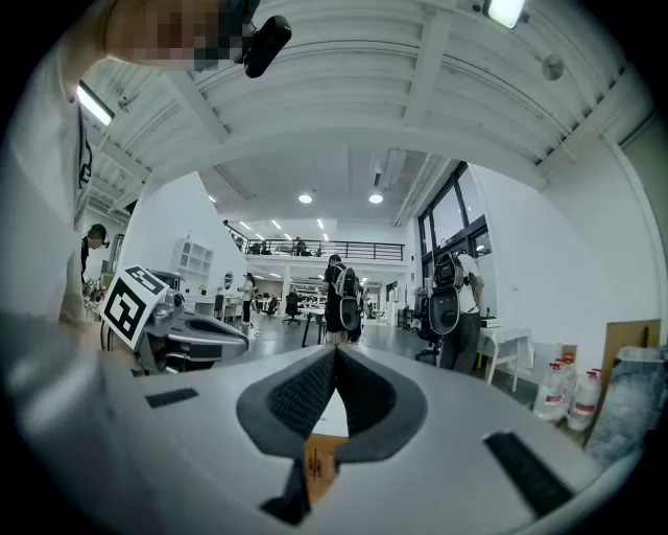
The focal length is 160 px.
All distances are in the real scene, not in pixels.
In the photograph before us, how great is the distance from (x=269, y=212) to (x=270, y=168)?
3000mm

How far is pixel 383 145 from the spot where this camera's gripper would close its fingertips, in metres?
1.712

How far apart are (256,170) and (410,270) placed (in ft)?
24.334

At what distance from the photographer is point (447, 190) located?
13.161ft

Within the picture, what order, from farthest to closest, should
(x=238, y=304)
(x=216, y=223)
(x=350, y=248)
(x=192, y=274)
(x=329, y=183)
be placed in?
1. (x=350, y=248)
2. (x=329, y=183)
3. (x=238, y=304)
4. (x=216, y=223)
5. (x=192, y=274)

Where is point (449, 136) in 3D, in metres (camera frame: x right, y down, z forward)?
(1.030, -1.201, 1.008)

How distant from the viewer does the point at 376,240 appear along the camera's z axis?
23.632 feet

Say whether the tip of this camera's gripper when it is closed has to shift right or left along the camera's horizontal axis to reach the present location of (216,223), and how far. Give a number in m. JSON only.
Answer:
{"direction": "left", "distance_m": 3.404}

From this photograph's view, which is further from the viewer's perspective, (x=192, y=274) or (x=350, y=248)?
(x=350, y=248)

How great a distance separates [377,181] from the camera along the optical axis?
4686 millimetres

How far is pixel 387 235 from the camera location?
284.59 inches

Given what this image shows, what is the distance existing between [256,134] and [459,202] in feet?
15.104

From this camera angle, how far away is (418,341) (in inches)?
147.38

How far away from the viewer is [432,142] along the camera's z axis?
3.588 ft

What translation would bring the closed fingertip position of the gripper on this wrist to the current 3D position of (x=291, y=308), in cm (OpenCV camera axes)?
(-171.3, 152.6, 567.1)

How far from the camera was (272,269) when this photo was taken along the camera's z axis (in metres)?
7.073

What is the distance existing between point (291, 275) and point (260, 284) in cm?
171.5

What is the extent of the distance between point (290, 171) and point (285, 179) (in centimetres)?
49.0

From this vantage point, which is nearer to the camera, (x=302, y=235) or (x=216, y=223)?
(x=216, y=223)

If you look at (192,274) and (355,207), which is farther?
(355,207)

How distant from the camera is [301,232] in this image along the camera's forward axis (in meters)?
7.986

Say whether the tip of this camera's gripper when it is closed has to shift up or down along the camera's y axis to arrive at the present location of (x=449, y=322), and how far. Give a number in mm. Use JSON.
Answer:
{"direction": "down", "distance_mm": 472}

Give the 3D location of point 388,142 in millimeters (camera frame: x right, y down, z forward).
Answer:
(481, -1157, 1201)

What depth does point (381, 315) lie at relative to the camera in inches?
284.69

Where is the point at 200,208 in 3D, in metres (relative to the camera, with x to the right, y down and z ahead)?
(-3.436, -1.488, 3.120)

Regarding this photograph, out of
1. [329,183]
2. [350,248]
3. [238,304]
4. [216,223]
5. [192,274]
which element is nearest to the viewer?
[192,274]

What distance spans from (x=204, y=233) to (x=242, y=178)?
12.498 ft
